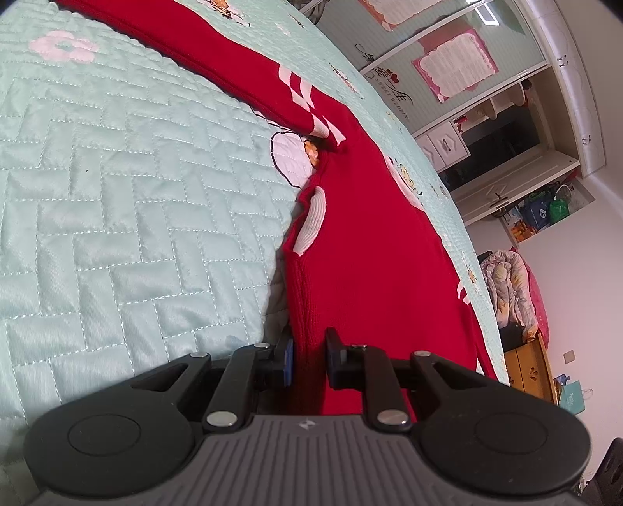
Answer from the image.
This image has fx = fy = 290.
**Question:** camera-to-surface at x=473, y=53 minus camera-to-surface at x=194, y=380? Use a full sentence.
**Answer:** With the surface at x=194, y=380 set to zero depth, the surface at x=473, y=53 sits at 144.8 centimetres.

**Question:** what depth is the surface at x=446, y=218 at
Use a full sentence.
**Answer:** The range from the camera to the surface at x=446, y=218 is 96.0 centimetres.

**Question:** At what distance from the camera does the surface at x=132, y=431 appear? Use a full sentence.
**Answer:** Along the camera's viewing axis, the surface at x=132, y=431 is 5.3 centimetres out.

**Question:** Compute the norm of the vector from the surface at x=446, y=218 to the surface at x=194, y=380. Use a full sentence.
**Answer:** The surface at x=446, y=218 and the surface at x=194, y=380 sit about 105.5 centimetres from each other.

